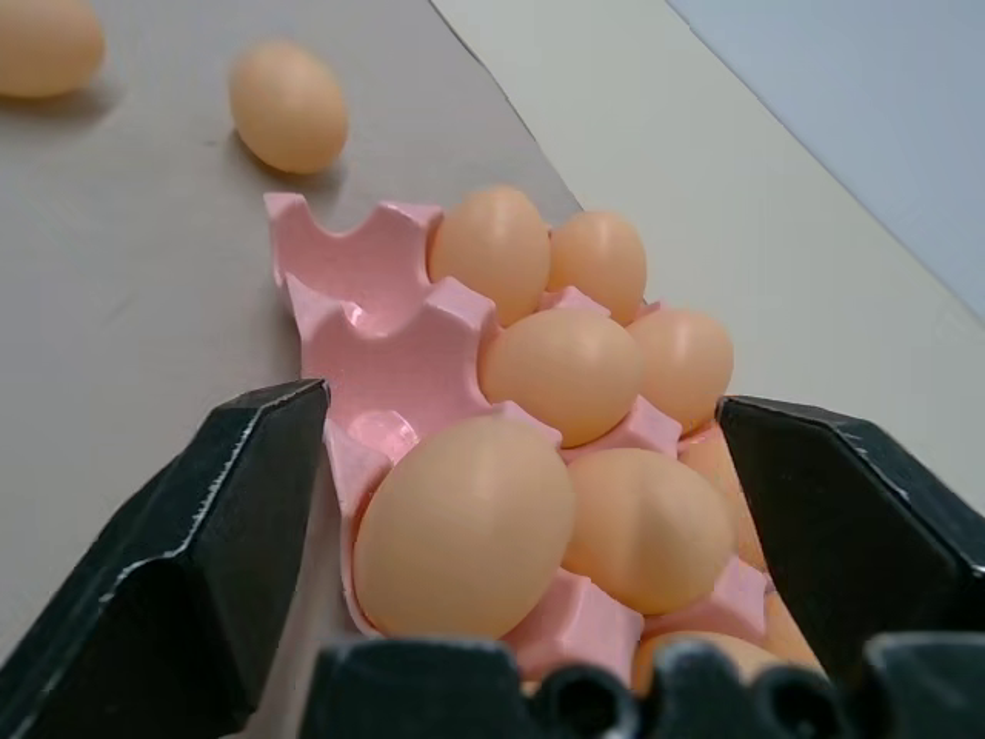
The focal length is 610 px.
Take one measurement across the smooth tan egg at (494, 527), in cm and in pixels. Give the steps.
Real size ≈ 4.2 cm
Edges: (361, 524), (570, 530)
Apparent size = √((570 - 361)² + (530 - 524)²) = 209 px
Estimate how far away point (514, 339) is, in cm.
16.5
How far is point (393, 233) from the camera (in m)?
0.188
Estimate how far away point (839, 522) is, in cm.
7.0
